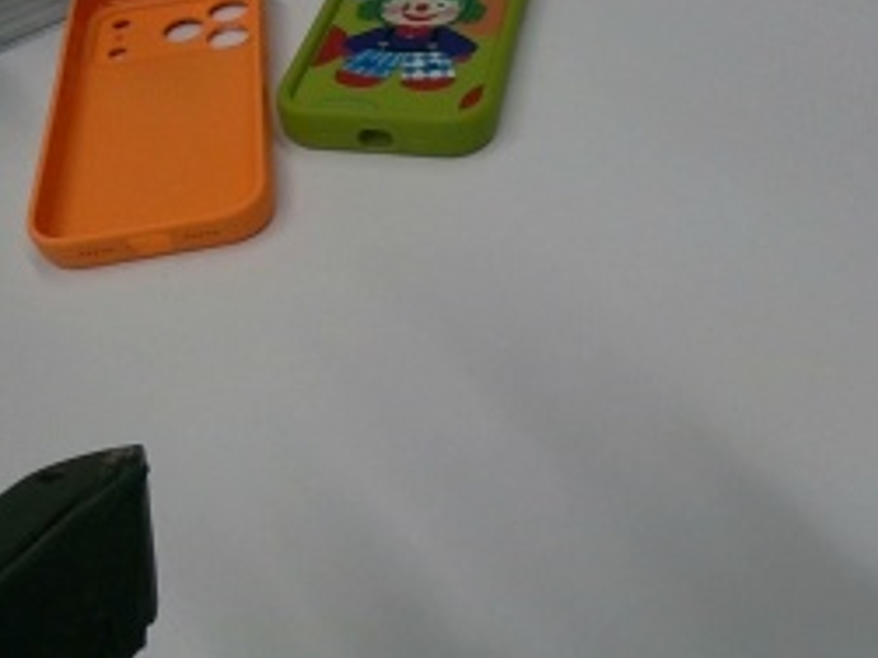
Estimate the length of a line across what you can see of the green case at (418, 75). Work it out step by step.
True size ≈ 7.7 cm
Edges: (288, 75), (508, 75)
Size in pixels = 508 − 288 = 220 px
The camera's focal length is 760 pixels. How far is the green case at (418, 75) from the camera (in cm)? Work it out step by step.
Depth = focal length × true size / size in pixels = 760 × 7.7 / 220 = 26.6 cm
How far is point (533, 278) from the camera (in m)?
0.219
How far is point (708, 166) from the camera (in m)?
0.241
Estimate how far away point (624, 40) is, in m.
0.284
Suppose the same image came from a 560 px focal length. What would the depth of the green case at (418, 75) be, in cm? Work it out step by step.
Depth = focal length × true size / size in pixels = 560 × 7.7 / 220 = 19.6 cm
